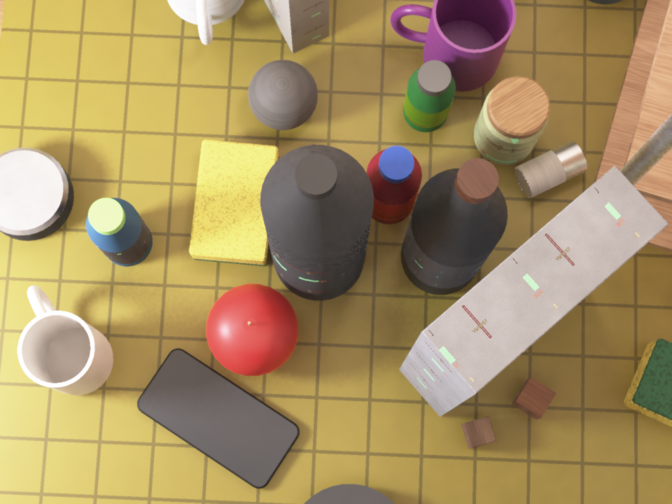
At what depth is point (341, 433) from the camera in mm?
1149

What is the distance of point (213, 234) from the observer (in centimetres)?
115.3

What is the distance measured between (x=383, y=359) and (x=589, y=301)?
8.07 inches

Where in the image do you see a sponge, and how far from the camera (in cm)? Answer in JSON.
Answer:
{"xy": [231, 203], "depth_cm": 115.9}

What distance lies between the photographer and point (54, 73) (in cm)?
121.3

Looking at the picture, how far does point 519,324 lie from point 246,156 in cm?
38.6

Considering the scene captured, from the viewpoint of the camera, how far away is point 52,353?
3.797 ft

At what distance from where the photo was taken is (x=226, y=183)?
1.163m

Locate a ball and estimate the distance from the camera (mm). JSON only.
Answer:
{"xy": [283, 94], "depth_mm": 1143}

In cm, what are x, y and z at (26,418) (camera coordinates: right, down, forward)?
(-28.9, 15.5, 115.0)

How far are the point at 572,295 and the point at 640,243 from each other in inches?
2.50

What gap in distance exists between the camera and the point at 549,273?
0.890 meters

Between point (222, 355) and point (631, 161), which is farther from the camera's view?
point (222, 355)

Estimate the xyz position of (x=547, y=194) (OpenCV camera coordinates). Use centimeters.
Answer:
(20.5, -5.5, 119.3)

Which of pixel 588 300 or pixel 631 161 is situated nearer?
pixel 631 161

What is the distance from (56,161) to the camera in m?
1.164

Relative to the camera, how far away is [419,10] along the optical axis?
44.36 inches

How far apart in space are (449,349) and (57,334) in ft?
1.446

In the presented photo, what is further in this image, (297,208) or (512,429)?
(512,429)
